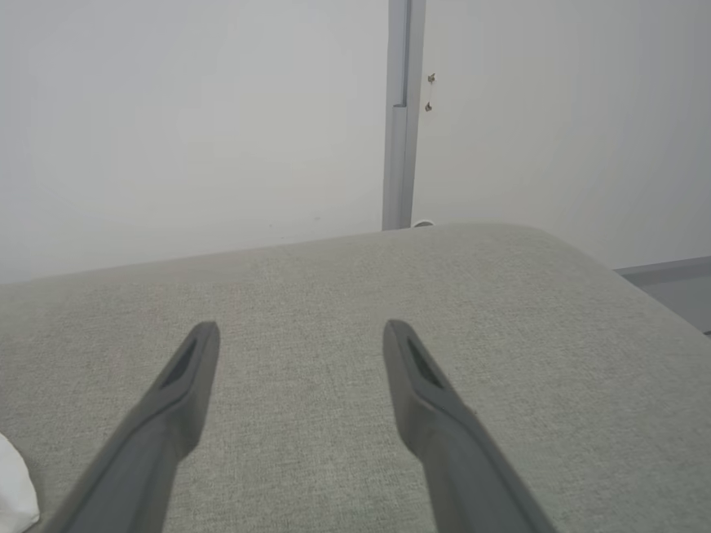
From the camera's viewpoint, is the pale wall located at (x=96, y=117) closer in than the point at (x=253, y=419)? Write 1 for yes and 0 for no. 0
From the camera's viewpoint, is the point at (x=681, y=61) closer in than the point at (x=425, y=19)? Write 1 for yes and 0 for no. 0
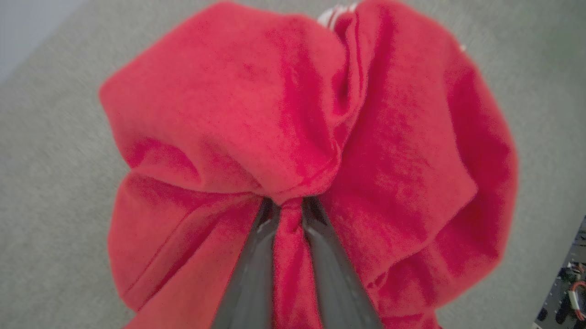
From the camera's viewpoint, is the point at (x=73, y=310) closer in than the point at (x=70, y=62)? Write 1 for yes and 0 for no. 1
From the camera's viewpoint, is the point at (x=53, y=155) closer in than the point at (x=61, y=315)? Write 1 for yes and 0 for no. 0
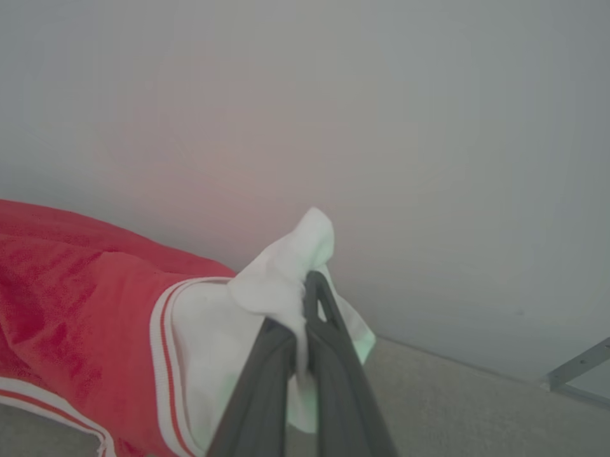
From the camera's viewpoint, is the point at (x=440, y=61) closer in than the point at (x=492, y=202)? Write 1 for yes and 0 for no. 1
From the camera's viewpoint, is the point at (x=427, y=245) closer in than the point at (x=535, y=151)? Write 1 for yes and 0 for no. 0
